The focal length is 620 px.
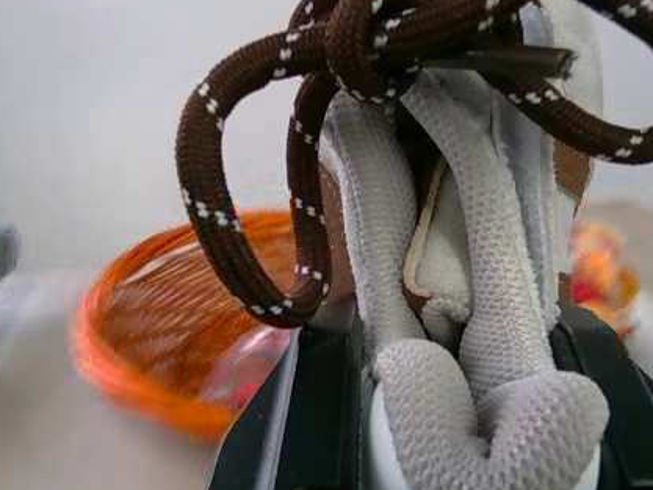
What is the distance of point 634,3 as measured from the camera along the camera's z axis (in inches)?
2.67

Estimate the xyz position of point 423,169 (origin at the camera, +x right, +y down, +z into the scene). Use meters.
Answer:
(0.014, -0.011, 0.087)

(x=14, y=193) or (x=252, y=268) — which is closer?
(x=252, y=268)

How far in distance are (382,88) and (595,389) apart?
4.3 cm

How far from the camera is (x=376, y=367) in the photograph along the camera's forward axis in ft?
0.23

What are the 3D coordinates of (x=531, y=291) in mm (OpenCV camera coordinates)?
(25, 6, 73)

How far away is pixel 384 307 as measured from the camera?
8.0cm

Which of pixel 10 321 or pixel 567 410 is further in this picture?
pixel 10 321

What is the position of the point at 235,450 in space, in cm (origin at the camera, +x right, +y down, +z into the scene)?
(-0.9, 2.1, 6.3)

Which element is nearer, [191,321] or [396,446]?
[396,446]

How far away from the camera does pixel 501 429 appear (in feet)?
0.20

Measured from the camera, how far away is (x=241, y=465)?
6.0cm

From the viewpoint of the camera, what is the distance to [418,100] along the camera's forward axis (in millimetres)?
82

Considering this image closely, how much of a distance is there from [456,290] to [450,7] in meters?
0.03

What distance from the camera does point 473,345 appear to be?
2.85 inches

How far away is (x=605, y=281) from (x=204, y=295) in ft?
0.98

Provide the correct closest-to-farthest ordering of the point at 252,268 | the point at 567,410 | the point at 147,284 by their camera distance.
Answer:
the point at 567,410 < the point at 252,268 < the point at 147,284

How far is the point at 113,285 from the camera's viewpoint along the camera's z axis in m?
0.41

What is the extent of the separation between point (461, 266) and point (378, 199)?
15 mm

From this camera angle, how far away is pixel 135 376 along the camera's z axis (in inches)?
12.52

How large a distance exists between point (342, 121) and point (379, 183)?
1.0 centimetres

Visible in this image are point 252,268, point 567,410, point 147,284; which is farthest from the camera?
point 147,284
